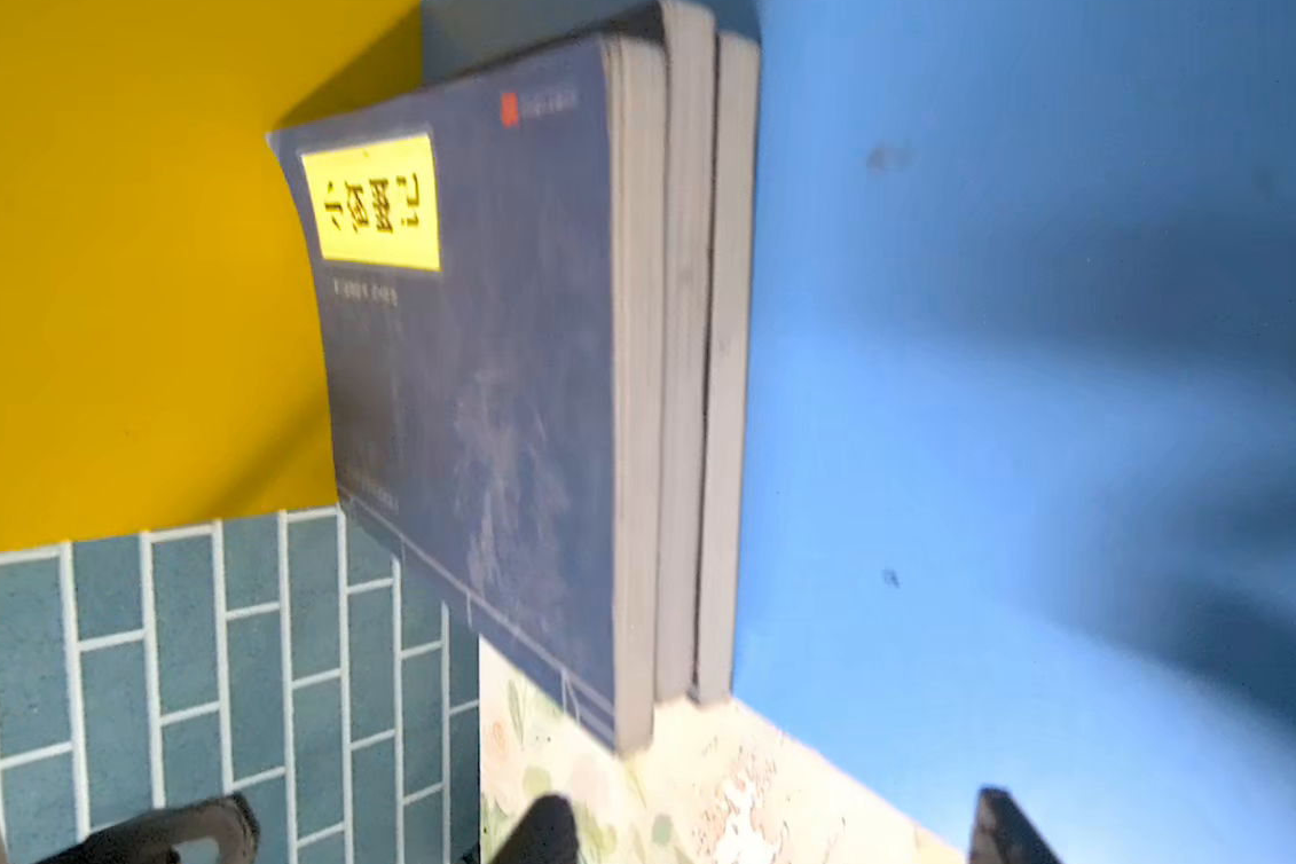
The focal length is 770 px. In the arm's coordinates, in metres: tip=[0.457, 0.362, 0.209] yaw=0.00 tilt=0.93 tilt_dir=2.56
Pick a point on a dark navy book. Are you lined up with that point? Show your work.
Dark navy book: at (474, 207)
Spot straight below the gripper: (965, 715)
Offset right in the image ≈ -0.101 m
Offset up in the image ≈ 0.086 m
Image right, in the arm's axes = (cos(yaw), sin(yaw)) = (cos(0.00), sin(0.00)) = (1.000, 0.000)
Image up, in the arm's axes = (-sin(yaw), cos(yaw)) = (0.000, 1.000)
Move = offset right × image right + offset up × image up = -0.101 × (1.000, 0.000) + 0.086 × (0.000, 1.000) = (-0.101, 0.086) m
Goal = tip + move = (0.457, 0.362) + (-0.101, 0.086) = (0.356, 0.448) m
Distance to move = √((-0.101)² + 0.086²) = 0.133 m
Lined up (within 0.02 m)? 0.133 ≥ 0.02, so no
